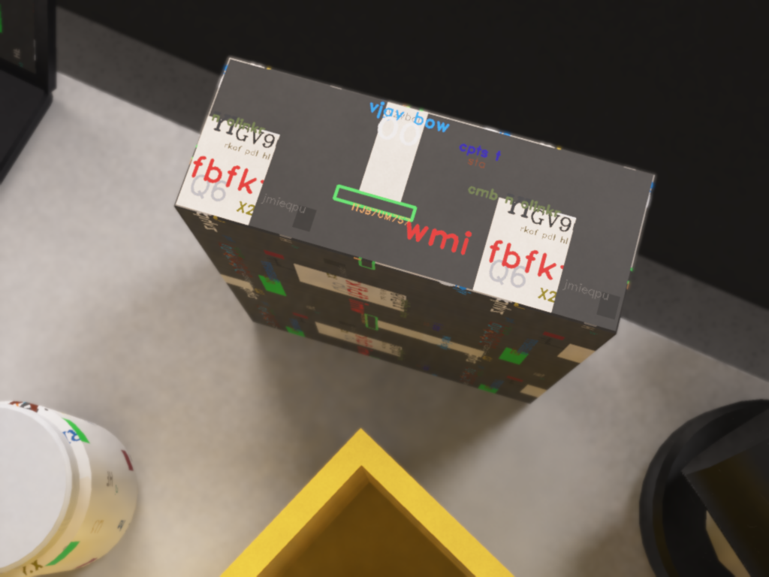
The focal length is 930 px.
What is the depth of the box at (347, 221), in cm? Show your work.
Actual span ≈ 16.6 cm
Endpoints: (185, 176), (625, 298)
Apparent span = √((625 - 185)² + (298 - 176)²) = 457 px
Distance = focal length × actual span / apparent span = 930 × 16.6 / 457 = 33.8 cm
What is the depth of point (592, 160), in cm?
34.7
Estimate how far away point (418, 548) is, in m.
0.51
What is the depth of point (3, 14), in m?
0.54
